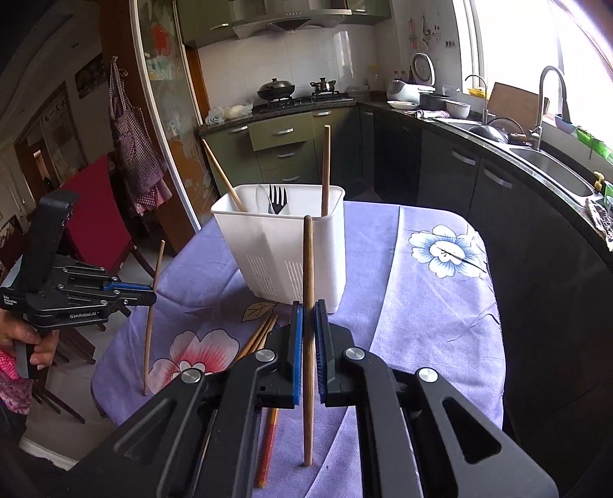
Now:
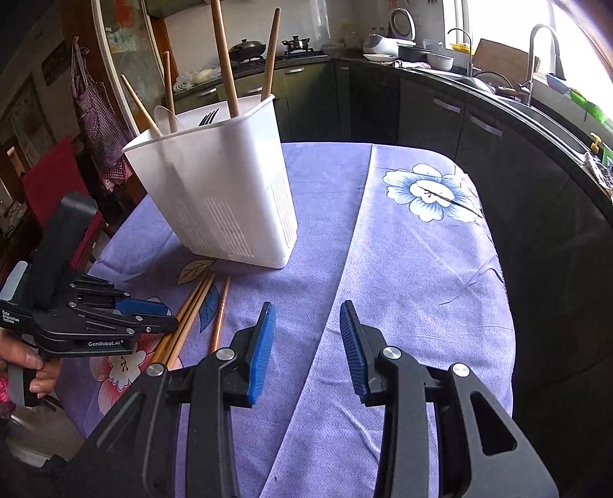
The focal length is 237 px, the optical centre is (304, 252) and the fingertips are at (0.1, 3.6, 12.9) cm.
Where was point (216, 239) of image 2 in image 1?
[284, 289]
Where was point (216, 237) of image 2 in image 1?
[285, 288]
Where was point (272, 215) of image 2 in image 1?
[335, 277]
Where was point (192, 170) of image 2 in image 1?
[281, 242]
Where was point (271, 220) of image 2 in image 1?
[335, 281]
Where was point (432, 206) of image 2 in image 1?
[446, 264]
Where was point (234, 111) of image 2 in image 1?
[325, 212]
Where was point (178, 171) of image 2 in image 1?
[268, 240]
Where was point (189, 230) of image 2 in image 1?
[261, 280]
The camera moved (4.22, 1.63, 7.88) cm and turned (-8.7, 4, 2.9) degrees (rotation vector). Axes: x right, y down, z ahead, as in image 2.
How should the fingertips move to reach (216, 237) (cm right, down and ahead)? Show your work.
Same point in image 1: (285, 288)
Lens distortion: too large to triangulate
Estimated depth ~ 22.0 cm
Right of the camera ~ -8.6 cm
Down from the camera ~ -1.5 cm
Offset = (right, down, depth) - fingertips = (-8.6, -1.5, 22.0) - (0.1, 3.6, 12.9) = (-8.7, -5.1, 9.1) cm
Between the fingers? no
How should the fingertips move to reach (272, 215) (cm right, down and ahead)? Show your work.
Same point in image 1: (335, 277)
Lens distortion: small
Corrected for the turn = (335, 277) rotated by (8.7, -4, -2.9) degrees = (318, 240)
Parallax in x = 318 - 272 = 46 px
Pixels from centre = 318 - 304 = 14 px
Depth = (focal length * move right - pixels from centre * move ahead) / parallax = (237 * 4.22 - 14 * 7.88) / 46 = (1000.14 - 110.32) / 46 = 889.82 / 46 = 19.3 cm
Right of the camera = (x - centre x) * depth / focal length = (272 - 304) * 19.3 / 237 = -2.6 cm
Down from the camera = (y - centre y) * depth / focal length = (215 - 252) * 19.3 / 237 = -3.0 cm
Offset = (right, down, depth) - fingertips = (-2.6, -3.0, 19.3) - (0.1, 3.6, 12.9) = (-2.7, -6.6, 6.4) cm
Between the fingers? no
